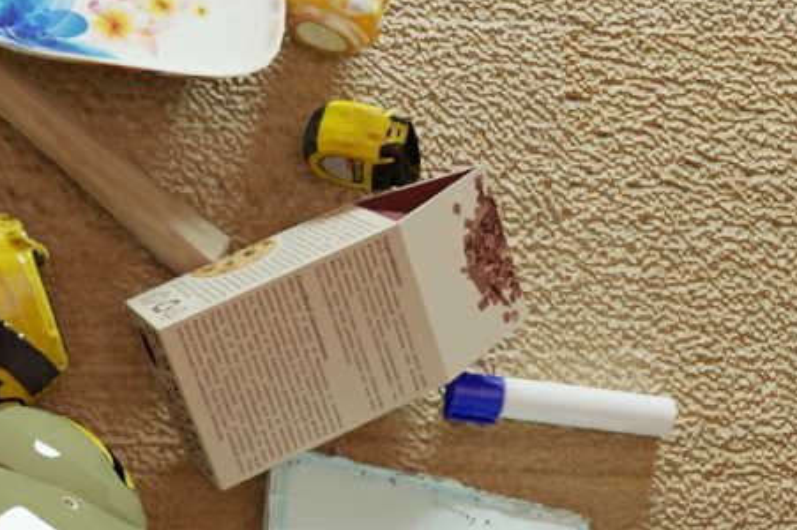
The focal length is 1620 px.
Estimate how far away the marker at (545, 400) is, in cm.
93.8
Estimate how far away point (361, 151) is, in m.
0.90
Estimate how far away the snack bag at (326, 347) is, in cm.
87.8
